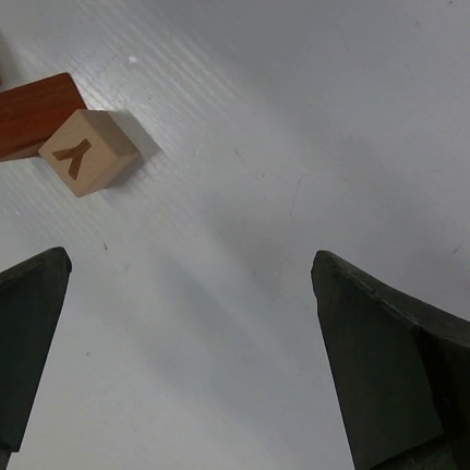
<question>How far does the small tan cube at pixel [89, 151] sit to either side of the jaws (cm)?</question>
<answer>I'd say 4.8 cm to the left.</answer>
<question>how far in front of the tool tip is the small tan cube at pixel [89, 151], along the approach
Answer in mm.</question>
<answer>It's 65 mm.</answer>
